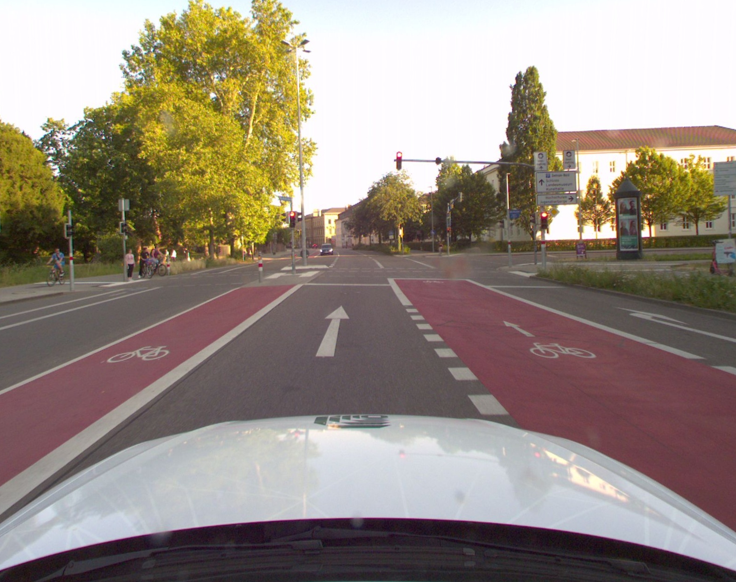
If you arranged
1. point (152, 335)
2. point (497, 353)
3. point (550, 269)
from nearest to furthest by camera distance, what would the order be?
point (497, 353), point (152, 335), point (550, 269)

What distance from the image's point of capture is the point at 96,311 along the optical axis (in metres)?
11.9

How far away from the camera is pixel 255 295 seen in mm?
13736

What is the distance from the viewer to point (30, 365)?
6231mm

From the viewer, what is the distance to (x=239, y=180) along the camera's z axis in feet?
128

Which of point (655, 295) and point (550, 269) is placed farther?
point (550, 269)

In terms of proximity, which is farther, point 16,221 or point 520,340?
point 16,221

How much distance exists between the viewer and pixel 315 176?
54.0 meters

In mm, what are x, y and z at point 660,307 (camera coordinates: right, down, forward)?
(6882, 352, 11139)

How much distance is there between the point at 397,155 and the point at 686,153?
6211cm

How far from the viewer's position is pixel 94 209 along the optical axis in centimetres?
5232

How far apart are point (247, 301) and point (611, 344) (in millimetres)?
8825

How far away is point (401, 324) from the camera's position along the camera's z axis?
8667mm

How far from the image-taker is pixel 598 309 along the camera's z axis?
35.7 ft

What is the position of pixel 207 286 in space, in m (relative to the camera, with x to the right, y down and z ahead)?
(-6.72, -0.21, 18.56)

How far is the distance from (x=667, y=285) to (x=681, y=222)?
168 ft

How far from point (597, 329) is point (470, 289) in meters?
7.03

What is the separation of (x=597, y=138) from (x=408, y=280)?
201 feet

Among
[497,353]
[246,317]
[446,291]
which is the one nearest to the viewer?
[497,353]

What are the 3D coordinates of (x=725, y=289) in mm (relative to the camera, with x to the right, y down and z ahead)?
(7906, -73, 10503)

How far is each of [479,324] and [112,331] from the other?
279 inches

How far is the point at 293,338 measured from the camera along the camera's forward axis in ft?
24.2

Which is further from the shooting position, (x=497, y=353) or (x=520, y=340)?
(x=520, y=340)
